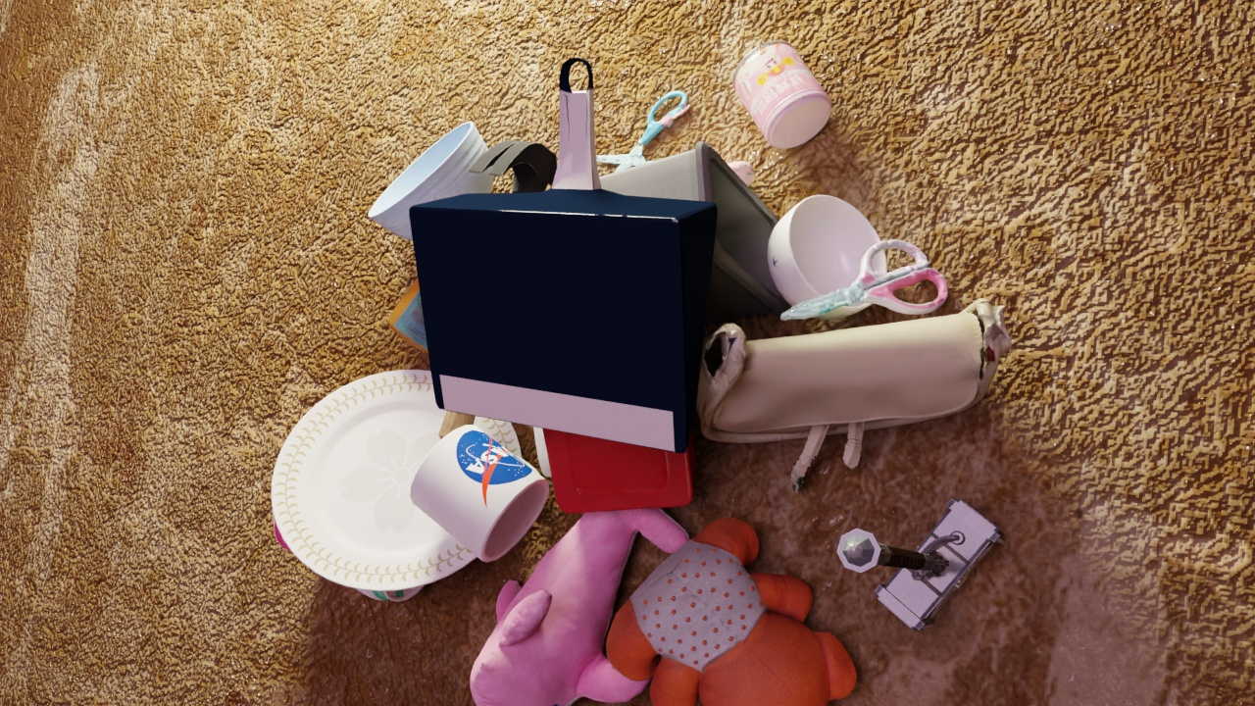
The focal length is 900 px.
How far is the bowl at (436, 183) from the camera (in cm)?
97.2
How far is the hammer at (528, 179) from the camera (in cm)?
89.3
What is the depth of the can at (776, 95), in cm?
83.2
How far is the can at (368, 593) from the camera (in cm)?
92.8
